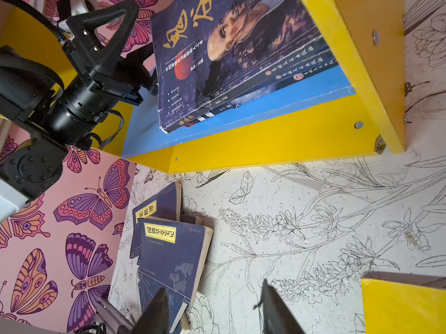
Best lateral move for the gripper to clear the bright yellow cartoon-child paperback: left.
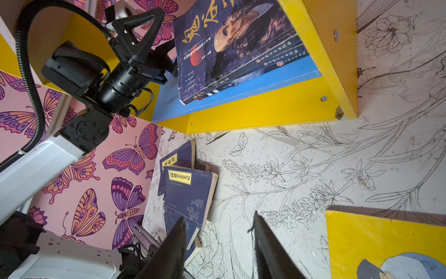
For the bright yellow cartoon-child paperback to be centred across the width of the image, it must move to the left.
